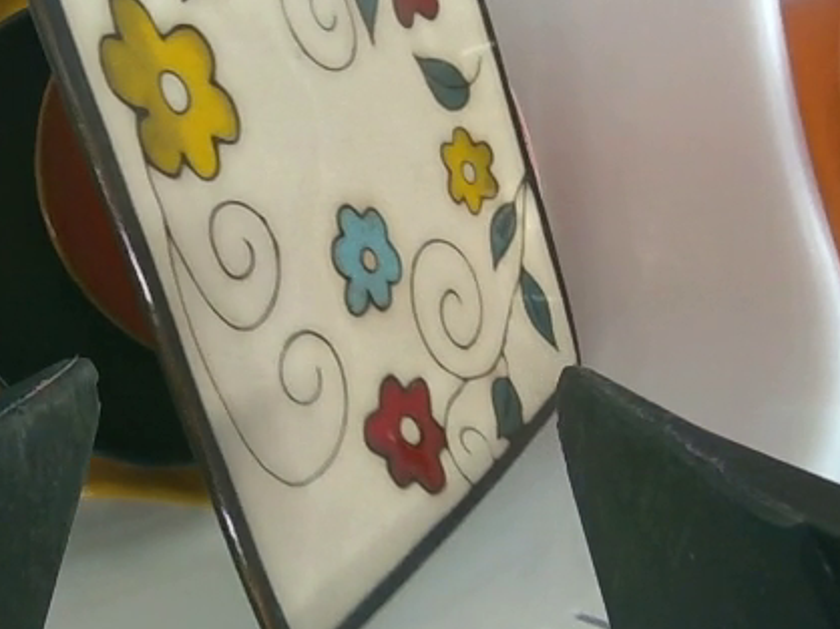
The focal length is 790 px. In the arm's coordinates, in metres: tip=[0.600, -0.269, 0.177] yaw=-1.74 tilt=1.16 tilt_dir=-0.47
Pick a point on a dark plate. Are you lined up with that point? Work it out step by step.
Dark plate: at (19, 310)
Going straight down, the gripper lands at: (203, 396)
Error right in the picture: about -0.036 m
Error up in the picture: about 0.024 m
Picture right, in the arm's axes = (cos(yaw), sin(yaw)) = (cos(-1.74), sin(-1.74)) = (-0.168, -0.986)
Picture up, in the arm's axes = (-sin(yaw), cos(yaw)) = (0.986, -0.168)
Move = error right * picture right + error up * picture up = -0.036 * (-0.168, -0.986) + 0.024 * (0.986, -0.168) = (0.030, 0.031) m
New position = tip + move = (0.600, -0.269) + (0.030, 0.031) = (0.630, -0.238) m
Distance to move = sqrt(0.030^2 + 0.031^2) = 0.043 m
Lined up (within 0.02 m)? 0.043 >= 0.02, so no
